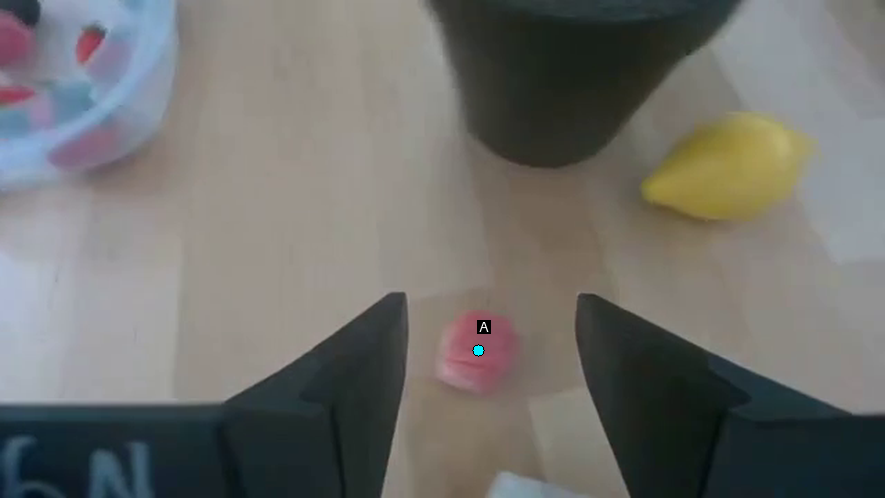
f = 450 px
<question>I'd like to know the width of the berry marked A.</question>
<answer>3.0 cm</answer>
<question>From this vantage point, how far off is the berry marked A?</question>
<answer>16.8 cm</answer>
